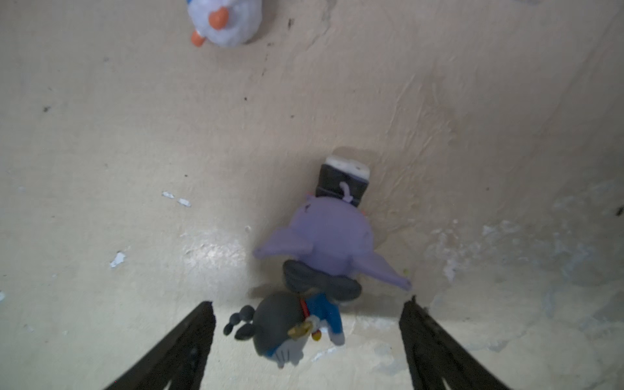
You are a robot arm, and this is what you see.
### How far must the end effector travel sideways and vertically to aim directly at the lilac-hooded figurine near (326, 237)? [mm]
8 millimetres to the right and 36 millimetres up.

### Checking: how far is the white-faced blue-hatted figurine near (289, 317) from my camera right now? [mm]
101 millimetres.

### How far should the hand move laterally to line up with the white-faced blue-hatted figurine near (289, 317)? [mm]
8 millimetres to the left.

